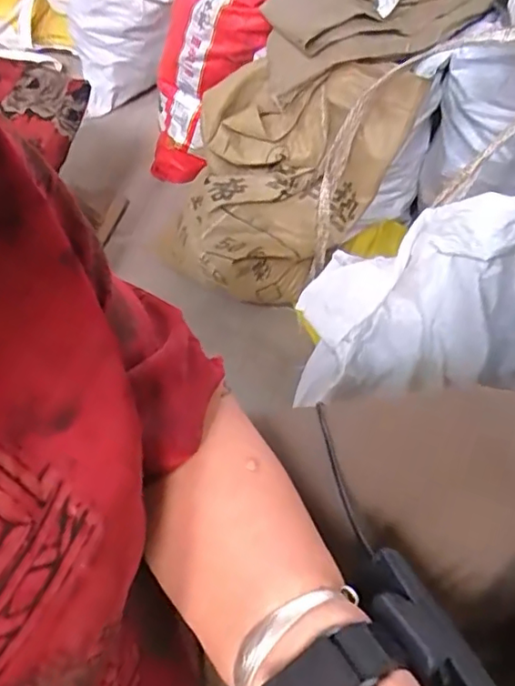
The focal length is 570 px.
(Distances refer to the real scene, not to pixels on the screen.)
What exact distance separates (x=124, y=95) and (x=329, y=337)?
101.8 centimetres

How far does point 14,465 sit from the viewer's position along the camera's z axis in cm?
20.3

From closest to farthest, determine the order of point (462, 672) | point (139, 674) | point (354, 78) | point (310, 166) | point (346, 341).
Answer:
point (462, 672), point (139, 674), point (346, 341), point (354, 78), point (310, 166)

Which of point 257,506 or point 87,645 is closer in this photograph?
point 87,645

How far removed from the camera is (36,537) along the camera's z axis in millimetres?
203

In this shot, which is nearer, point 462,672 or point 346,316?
point 462,672

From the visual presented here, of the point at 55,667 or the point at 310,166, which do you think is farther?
the point at 310,166

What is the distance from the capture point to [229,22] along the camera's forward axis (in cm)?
88.2

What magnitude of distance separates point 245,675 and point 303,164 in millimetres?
775

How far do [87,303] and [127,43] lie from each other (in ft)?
4.01

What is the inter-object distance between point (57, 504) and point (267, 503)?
0.379 ft

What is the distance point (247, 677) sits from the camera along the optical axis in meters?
0.25

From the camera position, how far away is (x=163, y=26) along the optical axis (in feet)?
3.88

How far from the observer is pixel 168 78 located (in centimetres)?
105.4

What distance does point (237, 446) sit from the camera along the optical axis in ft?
1.05

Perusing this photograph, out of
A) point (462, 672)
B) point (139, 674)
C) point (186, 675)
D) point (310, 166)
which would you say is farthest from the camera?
point (310, 166)

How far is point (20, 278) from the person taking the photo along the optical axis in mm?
206

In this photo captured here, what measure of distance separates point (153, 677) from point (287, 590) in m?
0.09

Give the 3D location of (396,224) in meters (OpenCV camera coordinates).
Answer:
(0.247, -0.214, 1.001)

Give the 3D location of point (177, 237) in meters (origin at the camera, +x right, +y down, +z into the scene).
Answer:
(-0.144, -0.192, 1.012)

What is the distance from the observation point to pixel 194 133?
3.592ft

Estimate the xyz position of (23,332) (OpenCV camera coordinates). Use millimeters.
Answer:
(-86, -4, 209)

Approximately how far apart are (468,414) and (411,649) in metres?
0.16
